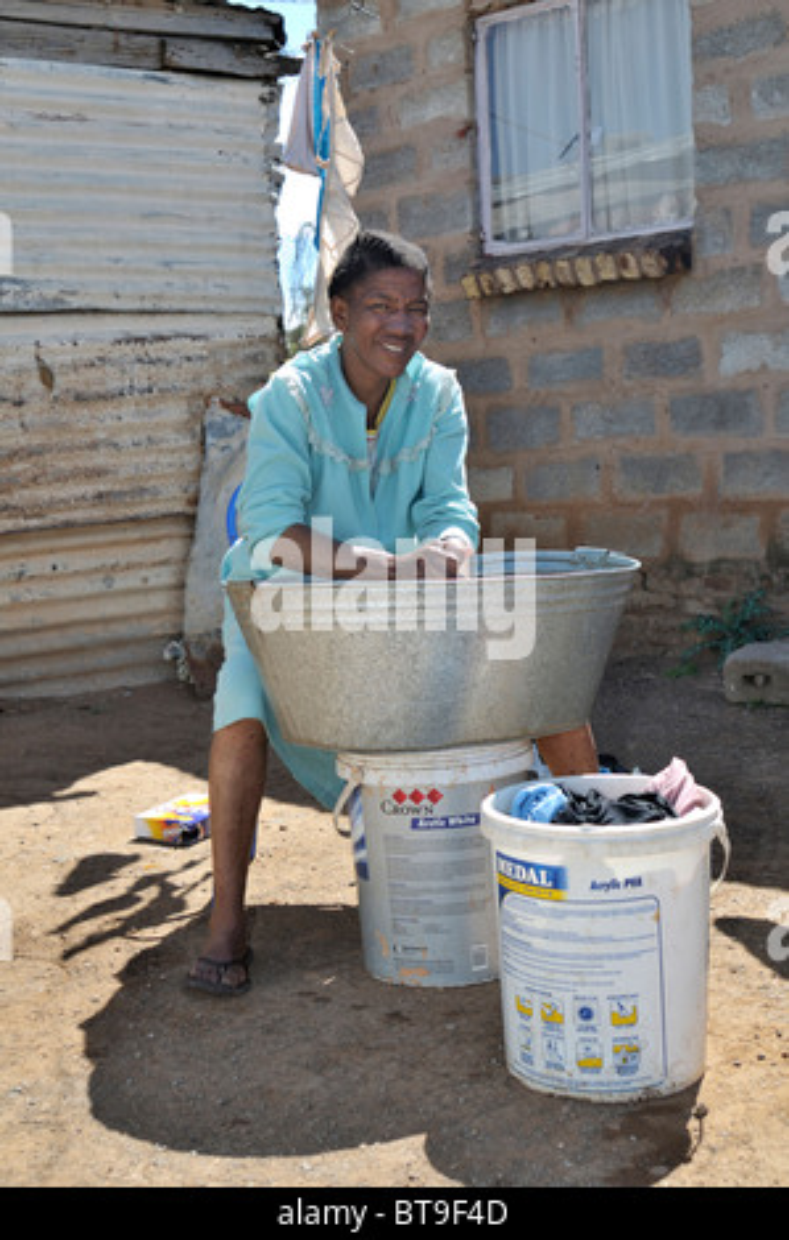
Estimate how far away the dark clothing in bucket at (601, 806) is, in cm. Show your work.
Edge pixels: (512, 801), (675, 814)
Real size ≈ 29.2 cm
Apparent size = √((675 − 512)² + (814 − 801)²) = 164 px
Focal length ≈ 1410 px
Distance = focal length × real size ÷ apparent size = 1410 × 29.2 ÷ 164 = 251.0 cm
